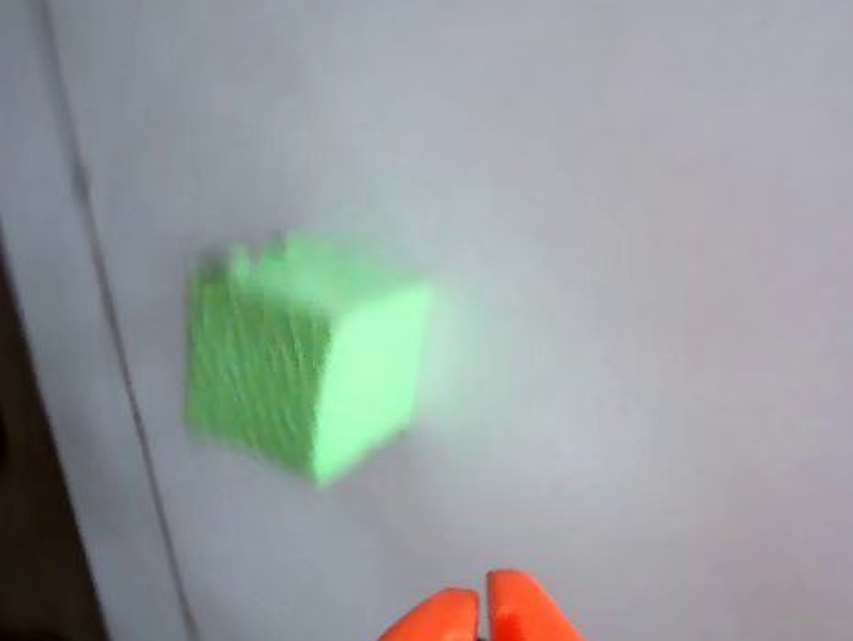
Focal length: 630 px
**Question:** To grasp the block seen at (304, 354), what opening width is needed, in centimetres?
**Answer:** Maybe 4.3 centimetres.

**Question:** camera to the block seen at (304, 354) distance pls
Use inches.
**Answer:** I'd say 3.8 inches.

